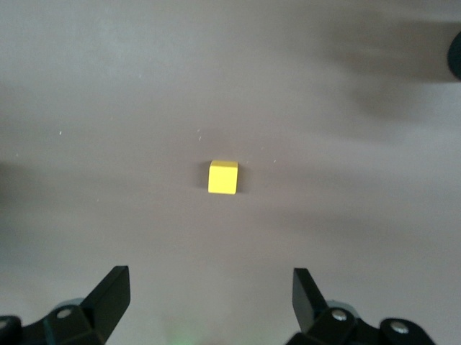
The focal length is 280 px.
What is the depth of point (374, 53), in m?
0.48
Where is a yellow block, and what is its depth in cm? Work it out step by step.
Location: (223, 172)
Edges: (208, 176), (236, 178)
Size in the image = √((236 − 208)² + (178 − 176)²) = 28 px
Physical size ≈ 5.0 cm
Distance from the camera = focal length × physical size ÷ size in the image = 280 × 5.0 ÷ 28 = 50.0 cm
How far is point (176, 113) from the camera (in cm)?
51.5
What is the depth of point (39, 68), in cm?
49.9
